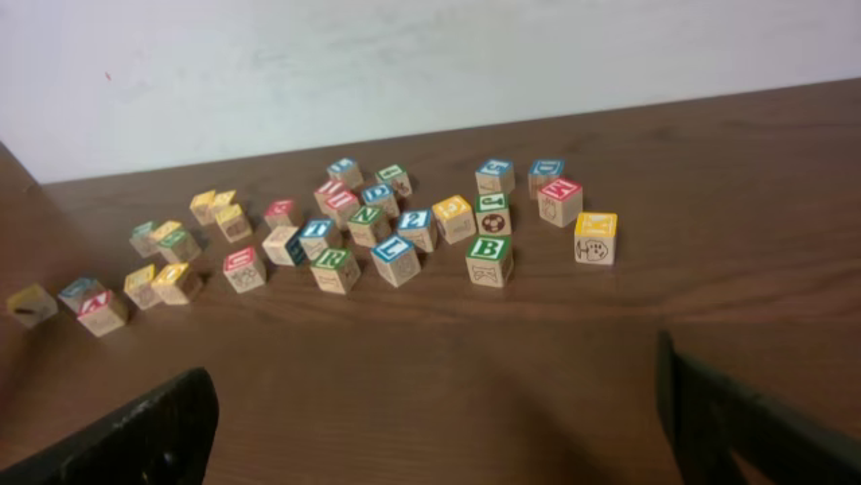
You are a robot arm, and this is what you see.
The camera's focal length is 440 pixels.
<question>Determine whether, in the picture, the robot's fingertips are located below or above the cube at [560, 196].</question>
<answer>Below</answer>
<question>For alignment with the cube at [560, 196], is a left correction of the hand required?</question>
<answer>No</answer>
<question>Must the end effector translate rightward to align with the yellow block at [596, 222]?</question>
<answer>Yes</answer>
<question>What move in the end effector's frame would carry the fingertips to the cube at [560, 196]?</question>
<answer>Right 11.9 centimetres, down 5.6 centimetres and forward 30.4 centimetres</answer>
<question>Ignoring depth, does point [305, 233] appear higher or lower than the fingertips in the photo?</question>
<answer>Higher</answer>
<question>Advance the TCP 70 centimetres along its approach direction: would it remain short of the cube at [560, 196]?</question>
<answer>No</answer>
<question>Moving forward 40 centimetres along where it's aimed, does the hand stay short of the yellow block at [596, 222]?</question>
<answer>No</answer>
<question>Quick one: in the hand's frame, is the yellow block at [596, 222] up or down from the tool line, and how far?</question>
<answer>Down 6.3 centimetres</answer>
